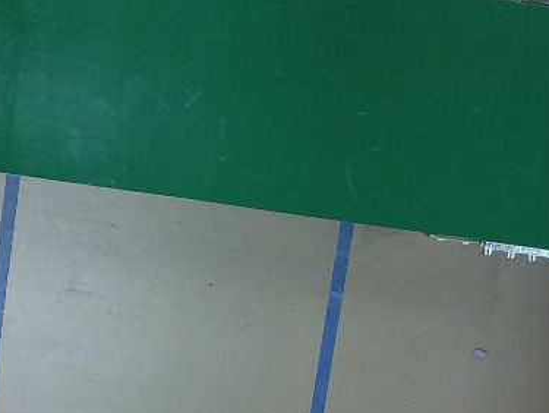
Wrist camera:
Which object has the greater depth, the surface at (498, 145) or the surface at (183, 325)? the surface at (183, 325)
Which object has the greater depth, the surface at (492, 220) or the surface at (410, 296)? the surface at (410, 296)
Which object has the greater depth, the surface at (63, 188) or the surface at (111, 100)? the surface at (63, 188)
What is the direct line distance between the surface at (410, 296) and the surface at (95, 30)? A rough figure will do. 11 in
